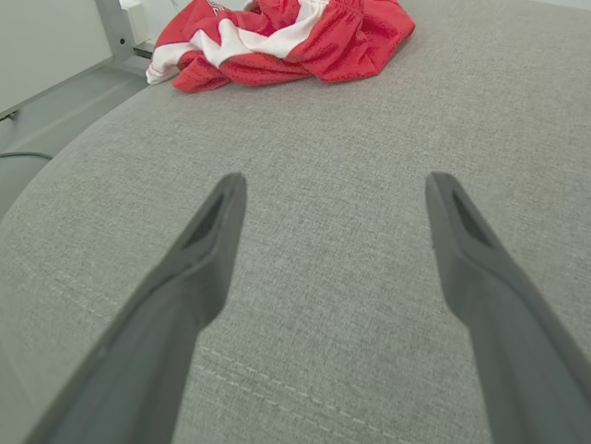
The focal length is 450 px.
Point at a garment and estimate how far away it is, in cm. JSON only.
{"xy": [294, 26], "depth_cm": 30.6}
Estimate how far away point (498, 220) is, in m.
0.231
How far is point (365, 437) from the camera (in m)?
0.175
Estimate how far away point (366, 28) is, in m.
0.357
